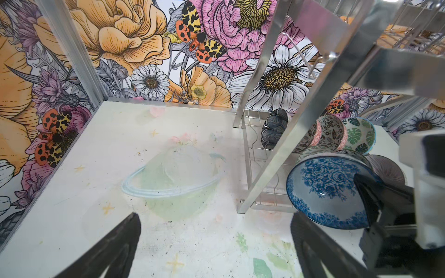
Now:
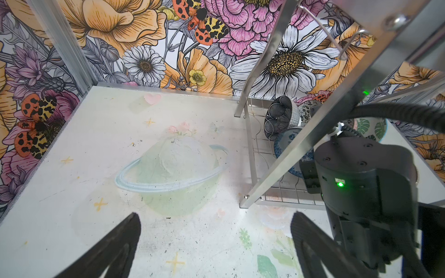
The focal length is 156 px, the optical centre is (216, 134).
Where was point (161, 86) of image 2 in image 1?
[165, 100]
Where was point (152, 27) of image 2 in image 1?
[158, 49]
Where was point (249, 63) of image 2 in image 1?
[246, 78]
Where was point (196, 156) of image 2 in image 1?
[197, 164]
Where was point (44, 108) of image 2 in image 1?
[61, 122]
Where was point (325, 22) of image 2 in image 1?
hidden
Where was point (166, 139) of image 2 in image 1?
[169, 149]
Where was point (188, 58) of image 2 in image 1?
[189, 74]
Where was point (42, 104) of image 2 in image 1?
[59, 118]
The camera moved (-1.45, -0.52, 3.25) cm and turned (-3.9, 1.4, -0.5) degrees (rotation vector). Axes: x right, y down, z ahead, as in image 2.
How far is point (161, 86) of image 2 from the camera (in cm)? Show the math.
In image 1: (165, 100)
Lens distortion: small
Corrected for the turn = (165, 100) rotated by (3.9, -1.4, 0.5) degrees = (160, 88)
Disparity in y = 88 − 86 = 2 px, too small to triangulate
Estimated depth ≈ 56.5 cm
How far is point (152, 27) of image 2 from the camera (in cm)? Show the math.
In image 1: (158, 49)
Lens distortion: small, but non-square pixels can throw off triangulation
Estimated depth ≈ 42.1 cm
